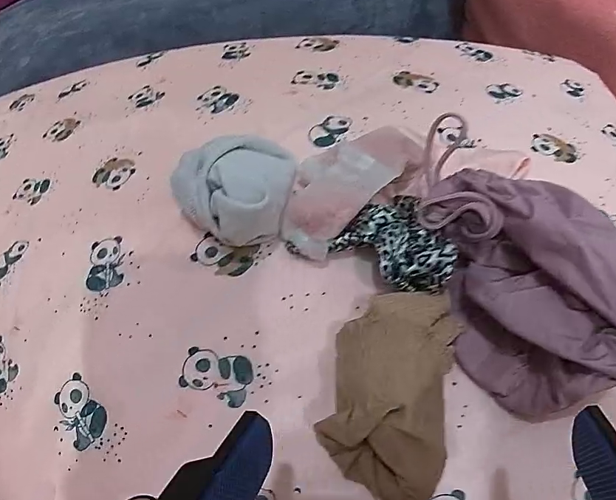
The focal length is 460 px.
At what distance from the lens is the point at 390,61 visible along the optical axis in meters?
0.347

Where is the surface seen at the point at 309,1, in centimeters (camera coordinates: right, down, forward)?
(-1.5, -32.4, 53.4)

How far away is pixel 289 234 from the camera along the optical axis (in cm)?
22.8

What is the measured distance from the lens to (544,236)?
168 mm

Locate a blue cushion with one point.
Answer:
[221,1]

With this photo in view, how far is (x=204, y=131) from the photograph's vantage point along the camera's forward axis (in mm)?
300

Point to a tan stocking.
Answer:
(391, 392)

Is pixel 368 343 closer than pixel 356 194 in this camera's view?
Yes

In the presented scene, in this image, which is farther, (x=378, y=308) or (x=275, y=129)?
(x=275, y=129)

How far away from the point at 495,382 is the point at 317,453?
0.081 metres

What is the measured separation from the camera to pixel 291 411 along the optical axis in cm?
18.4

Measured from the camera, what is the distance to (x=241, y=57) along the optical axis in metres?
0.361

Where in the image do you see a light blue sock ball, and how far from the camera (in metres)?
[236, 185], 0.208 metres

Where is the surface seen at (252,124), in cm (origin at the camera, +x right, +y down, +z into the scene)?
(-4.0, -8.4, 29.9)

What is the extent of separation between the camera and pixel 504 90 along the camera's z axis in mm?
322

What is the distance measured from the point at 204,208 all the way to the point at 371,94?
16.3cm

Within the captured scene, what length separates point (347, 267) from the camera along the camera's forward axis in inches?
8.87

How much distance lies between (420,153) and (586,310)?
4.86 inches

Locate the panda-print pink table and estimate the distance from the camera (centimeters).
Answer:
[81,326], 21.6 centimeters

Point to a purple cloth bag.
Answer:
(554, 289)

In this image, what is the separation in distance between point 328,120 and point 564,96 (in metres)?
0.203

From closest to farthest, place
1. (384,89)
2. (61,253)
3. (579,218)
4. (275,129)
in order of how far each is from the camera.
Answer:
(579,218) → (61,253) → (275,129) → (384,89)

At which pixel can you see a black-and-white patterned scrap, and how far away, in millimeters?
(406, 248), 199 millimeters
